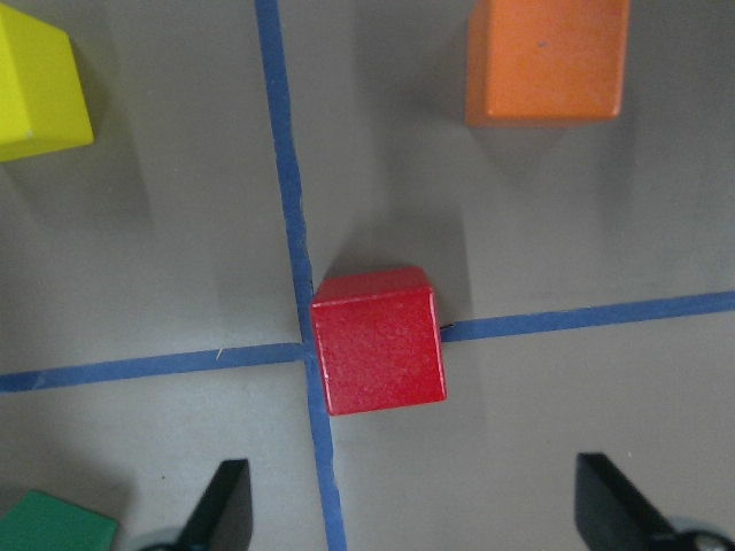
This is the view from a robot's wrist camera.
Question: What is the remaining forward travel for the fingers to reach the red block at pixel (376,326) (cm)?
Answer: Around 5 cm forward.

Question: how far left right up down to get on the red block at pixel (376,326)
(in cm)
Answer: Needs 1 cm to the left and 3 cm up to point at the red block at pixel (376,326).

